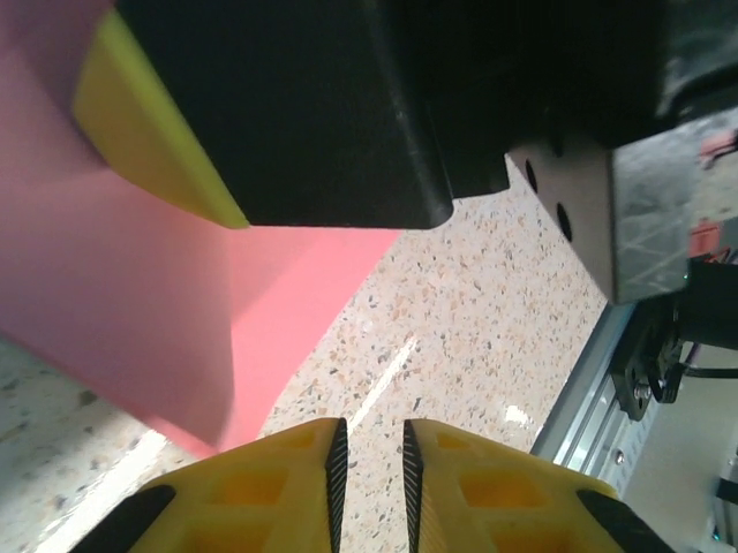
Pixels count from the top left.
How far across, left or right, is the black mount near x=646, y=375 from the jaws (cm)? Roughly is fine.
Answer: right: 20 centimetres
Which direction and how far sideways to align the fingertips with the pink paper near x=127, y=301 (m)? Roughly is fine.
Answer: left: 0.06 metres
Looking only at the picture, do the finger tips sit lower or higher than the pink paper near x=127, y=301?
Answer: lower
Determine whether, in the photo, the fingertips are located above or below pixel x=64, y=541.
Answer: above
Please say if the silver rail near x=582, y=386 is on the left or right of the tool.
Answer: right
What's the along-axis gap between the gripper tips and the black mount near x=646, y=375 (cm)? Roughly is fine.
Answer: 19 centimetres
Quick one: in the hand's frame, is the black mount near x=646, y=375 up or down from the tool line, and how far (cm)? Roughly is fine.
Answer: down: 14 centimetres
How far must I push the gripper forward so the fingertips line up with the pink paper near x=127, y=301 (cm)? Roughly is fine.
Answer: 2 centimetres
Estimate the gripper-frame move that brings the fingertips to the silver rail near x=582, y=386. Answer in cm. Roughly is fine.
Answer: right: 13 centimetres / down: 12 centimetres / forward: 15 centimetres
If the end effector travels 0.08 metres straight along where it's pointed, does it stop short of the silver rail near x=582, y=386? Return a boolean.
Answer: true
